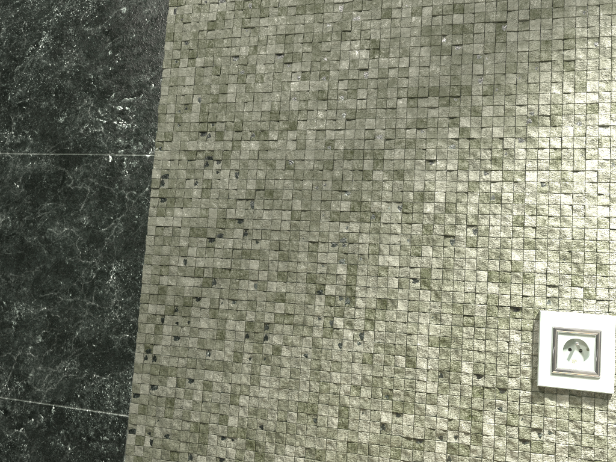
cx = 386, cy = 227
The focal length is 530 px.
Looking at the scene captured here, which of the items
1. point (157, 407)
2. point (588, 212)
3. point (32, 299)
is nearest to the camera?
point (588, 212)

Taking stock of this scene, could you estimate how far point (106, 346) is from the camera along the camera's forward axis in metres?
1.11

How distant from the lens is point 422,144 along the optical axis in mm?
1000

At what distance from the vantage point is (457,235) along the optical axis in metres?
0.97

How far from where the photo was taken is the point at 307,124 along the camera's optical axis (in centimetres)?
106

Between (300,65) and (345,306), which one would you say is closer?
(345,306)

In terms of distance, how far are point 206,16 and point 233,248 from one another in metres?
0.51

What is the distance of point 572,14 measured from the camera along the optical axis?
3.16ft

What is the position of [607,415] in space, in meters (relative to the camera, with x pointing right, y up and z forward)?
(0.37, -0.32, 0.88)

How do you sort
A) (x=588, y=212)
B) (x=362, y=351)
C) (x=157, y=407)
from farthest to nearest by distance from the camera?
1. (x=157, y=407)
2. (x=362, y=351)
3. (x=588, y=212)

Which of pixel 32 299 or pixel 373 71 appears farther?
pixel 32 299

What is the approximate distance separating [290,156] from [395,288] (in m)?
0.34

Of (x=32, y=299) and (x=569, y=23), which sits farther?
(x=32, y=299)

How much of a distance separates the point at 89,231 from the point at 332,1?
0.73 metres

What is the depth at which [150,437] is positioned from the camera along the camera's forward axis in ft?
3.51

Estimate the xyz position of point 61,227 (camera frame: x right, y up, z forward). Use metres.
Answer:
(-0.73, 0.00, 1.17)

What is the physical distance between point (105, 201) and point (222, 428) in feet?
1.82

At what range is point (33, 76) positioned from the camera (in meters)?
1.24

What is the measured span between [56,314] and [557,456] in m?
1.06

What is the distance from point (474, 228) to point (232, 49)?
641mm

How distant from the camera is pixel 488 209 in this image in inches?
37.8

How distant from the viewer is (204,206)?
110 centimetres

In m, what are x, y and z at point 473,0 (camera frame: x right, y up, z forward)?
(0.17, 0.43, 1.01)
